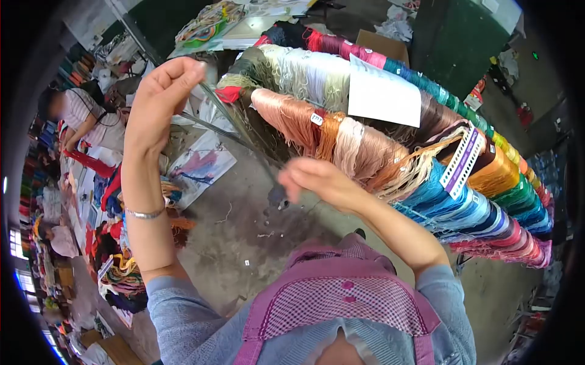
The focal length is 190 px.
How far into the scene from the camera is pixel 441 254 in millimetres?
250

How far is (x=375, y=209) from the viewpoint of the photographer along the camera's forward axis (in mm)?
274

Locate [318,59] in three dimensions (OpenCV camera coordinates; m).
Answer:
(0.084, -0.361, 0.456)

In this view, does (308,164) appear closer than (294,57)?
Yes

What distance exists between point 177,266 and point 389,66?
2.744 ft

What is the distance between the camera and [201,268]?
4.270 ft

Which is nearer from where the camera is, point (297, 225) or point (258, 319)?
point (258, 319)

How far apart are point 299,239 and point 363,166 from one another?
3.071 feet

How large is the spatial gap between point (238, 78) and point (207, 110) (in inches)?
56.42

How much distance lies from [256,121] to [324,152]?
246mm

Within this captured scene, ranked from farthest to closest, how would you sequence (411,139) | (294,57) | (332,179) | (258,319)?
(411,139), (294,57), (332,179), (258,319)

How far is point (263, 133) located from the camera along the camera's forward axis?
25.27 inches

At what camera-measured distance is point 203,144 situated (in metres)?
1.563

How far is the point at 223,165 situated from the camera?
1513mm

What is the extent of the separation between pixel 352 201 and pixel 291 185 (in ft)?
0.330

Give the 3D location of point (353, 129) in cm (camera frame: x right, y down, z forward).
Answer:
(15.8, -13.4, 43.6)

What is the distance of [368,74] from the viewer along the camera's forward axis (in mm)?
427

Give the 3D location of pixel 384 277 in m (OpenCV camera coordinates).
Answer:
(0.145, 0.144, 0.236)

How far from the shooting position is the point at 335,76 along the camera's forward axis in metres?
0.465

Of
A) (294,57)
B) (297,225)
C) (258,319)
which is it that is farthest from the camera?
(297,225)

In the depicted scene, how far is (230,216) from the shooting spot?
1.399 metres

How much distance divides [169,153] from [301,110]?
1811 mm

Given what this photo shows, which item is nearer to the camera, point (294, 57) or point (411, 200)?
point (294, 57)
